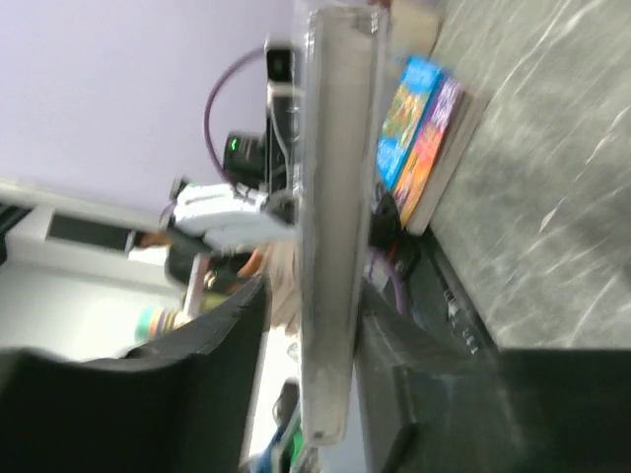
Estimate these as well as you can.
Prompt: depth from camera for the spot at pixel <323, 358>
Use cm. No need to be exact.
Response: 12 cm.

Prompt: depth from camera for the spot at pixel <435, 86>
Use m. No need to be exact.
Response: 0.56 m.

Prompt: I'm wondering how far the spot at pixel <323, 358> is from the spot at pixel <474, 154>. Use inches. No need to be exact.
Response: 16 in.

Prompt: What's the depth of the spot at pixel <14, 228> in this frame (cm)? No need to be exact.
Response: 334 cm.

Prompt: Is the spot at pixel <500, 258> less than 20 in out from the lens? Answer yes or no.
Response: Yes.

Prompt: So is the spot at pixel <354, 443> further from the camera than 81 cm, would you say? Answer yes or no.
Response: No.

